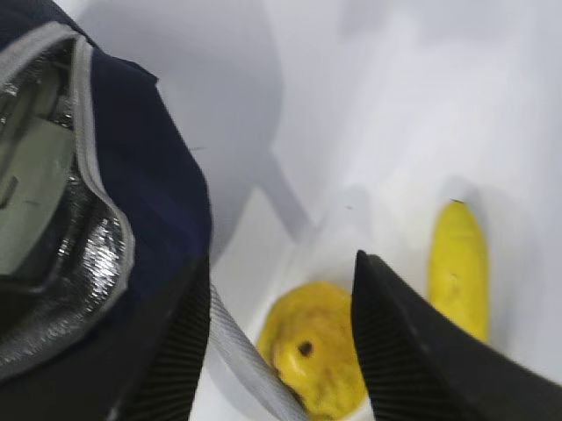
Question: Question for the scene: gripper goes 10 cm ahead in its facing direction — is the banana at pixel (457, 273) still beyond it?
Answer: No

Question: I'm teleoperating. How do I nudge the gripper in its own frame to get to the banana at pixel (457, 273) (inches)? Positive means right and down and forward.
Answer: (3.6, 2.1, 3.2)

